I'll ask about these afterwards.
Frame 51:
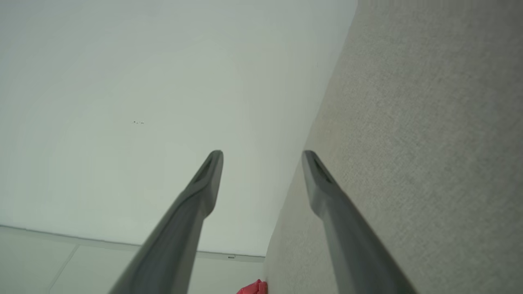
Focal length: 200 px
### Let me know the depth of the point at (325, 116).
about 37.1 cm

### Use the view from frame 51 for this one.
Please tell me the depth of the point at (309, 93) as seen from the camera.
about 60.9 cm

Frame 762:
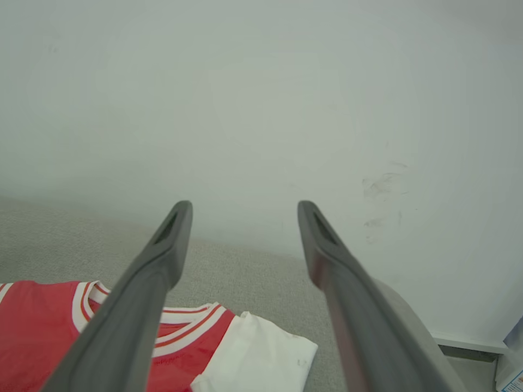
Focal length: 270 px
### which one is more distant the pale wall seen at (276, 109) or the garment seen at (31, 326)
the pale wall

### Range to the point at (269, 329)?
about 29.0 cm

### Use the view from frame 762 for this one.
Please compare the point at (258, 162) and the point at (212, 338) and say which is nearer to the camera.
the point at (212, 338)

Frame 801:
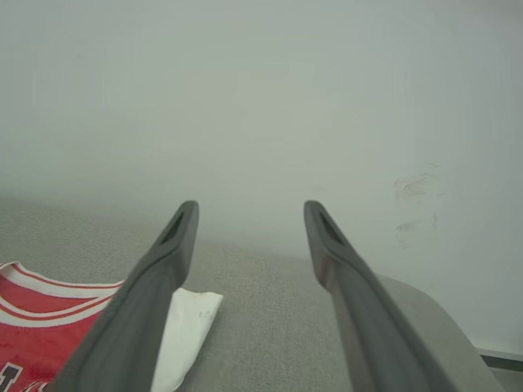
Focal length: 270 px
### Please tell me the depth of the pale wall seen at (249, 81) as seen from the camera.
about 51.1 cm

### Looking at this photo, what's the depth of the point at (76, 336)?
about 23.1 cm

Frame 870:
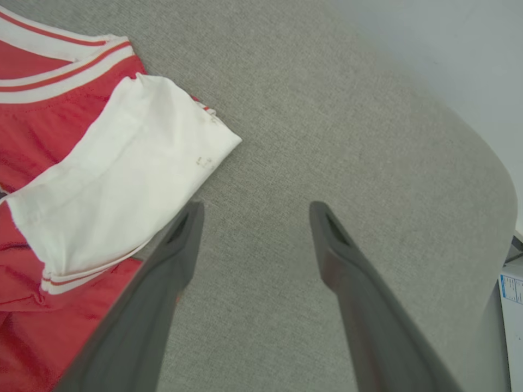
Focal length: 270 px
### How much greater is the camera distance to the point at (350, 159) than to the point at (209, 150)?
about 6.1 cm

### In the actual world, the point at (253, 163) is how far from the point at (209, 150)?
about 4.6 cm

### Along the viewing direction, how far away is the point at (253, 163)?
about 21.8 cm

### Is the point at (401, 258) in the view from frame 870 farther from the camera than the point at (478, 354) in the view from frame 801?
nope

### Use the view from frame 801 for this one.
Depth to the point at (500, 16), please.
about 44.0 cm

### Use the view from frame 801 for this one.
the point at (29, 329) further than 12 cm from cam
yep

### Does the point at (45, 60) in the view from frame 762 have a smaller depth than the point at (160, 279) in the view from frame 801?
nope

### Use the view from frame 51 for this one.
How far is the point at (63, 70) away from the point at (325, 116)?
about 76.1 cm

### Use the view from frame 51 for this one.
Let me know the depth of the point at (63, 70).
about 56.9 cm

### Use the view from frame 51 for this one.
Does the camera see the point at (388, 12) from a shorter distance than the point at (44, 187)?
yep

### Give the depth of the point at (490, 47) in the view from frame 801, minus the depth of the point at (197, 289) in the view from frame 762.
12.5 cm

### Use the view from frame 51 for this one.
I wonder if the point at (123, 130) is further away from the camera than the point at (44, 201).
nope

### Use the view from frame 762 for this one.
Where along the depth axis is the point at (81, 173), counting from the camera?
about 58.8 cm

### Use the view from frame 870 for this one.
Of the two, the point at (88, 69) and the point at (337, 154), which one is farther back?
the point at (337, 154)

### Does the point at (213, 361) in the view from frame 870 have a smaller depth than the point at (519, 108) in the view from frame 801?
yep

